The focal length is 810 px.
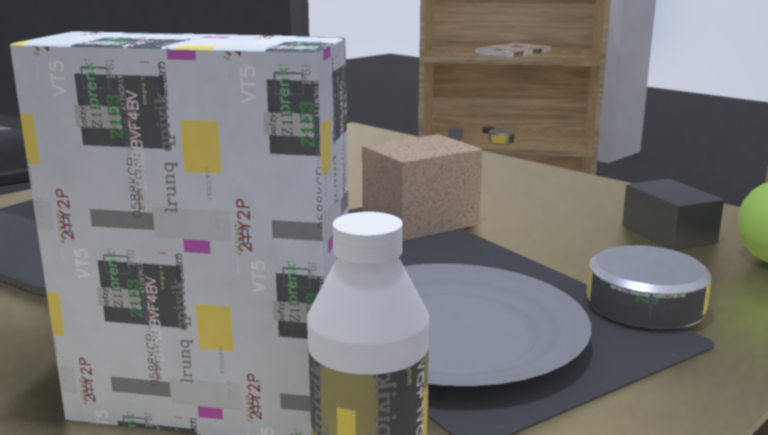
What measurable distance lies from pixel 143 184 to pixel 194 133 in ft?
0.131

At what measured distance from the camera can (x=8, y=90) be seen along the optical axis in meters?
0.711

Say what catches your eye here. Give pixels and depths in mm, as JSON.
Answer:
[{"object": "bottle", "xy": [368, 336], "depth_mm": 338}]

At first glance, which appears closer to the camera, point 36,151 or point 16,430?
point 36,151

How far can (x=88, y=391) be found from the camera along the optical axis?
45.2cm

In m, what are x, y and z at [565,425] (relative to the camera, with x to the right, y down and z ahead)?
(0.103, 0.118, 0.457)

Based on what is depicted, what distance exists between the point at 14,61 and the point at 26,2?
307 millimetres

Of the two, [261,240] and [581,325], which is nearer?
[261,240]

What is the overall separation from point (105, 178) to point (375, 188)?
0.373 meters

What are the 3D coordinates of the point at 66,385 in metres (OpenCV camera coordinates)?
(-0.179, 0.095, 0.454)

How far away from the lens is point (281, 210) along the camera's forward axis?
15.57 inches

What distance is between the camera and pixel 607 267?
58.2cm

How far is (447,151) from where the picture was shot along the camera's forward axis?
74.0 cm

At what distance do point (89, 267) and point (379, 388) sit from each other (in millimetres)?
180

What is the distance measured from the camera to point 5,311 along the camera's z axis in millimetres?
599

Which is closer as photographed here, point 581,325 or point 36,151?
point 36,151

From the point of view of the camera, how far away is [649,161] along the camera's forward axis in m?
3.465

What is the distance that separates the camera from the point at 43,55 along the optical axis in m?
0.392
